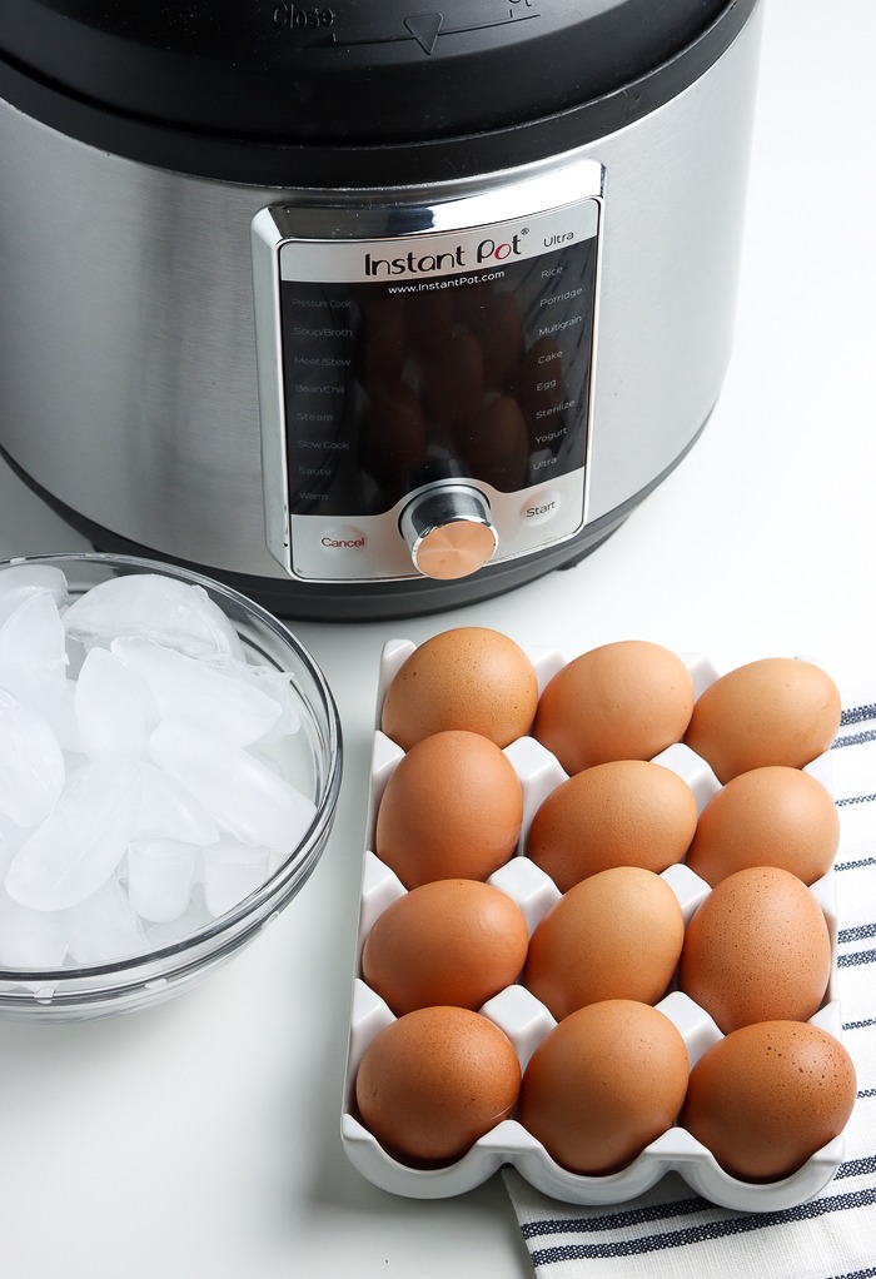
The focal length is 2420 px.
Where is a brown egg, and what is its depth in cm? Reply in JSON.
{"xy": [603, 1086], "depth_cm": 72.7}
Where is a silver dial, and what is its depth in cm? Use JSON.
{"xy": [449, 531], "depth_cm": 82.6}
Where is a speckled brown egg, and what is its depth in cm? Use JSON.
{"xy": [770, 1098], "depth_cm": 72.5}
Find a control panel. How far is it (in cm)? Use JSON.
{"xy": [426, 378], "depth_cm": 80.4}
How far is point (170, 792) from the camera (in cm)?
80.8
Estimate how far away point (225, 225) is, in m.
0.770
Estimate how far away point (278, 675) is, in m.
0.861
